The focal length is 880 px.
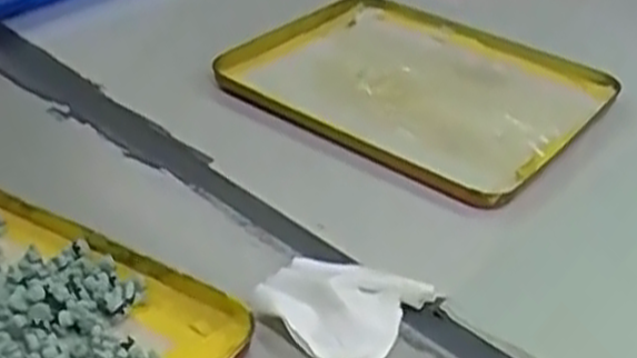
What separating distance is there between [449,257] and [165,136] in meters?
0.197

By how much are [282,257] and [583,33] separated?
0.374 meters

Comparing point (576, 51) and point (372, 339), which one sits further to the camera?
point (576, 51)

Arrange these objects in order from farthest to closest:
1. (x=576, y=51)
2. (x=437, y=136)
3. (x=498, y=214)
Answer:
(x=576, y=51), (x=437, y=136), (x=498, y=214)

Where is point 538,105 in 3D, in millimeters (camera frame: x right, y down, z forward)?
(158, -53, 633)

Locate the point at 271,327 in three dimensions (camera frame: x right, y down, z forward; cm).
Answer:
(-2.3, 7.4, 43.8)

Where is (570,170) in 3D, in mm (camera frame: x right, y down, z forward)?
(165, -5, 577)

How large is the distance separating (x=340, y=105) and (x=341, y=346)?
0.235m

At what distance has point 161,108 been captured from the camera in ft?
2.541

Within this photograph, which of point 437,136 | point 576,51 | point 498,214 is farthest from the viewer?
point 576,51

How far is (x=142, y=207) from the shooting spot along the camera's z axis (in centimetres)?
58.2

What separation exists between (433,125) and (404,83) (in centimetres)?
5.8

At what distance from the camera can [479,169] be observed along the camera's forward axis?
1.888 feet

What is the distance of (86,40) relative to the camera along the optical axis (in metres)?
0.754

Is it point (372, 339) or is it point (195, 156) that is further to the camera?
point (195, 156)

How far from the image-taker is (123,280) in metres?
0.452

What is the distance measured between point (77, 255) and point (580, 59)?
1.372 ft

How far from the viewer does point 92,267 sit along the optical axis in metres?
0.457

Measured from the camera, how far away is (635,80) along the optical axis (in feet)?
2.165

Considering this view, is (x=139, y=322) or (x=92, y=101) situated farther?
(x=92, y=101)

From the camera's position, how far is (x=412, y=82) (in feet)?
2.169

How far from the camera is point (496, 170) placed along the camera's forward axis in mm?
574

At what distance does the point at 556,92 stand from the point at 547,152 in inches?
3.07
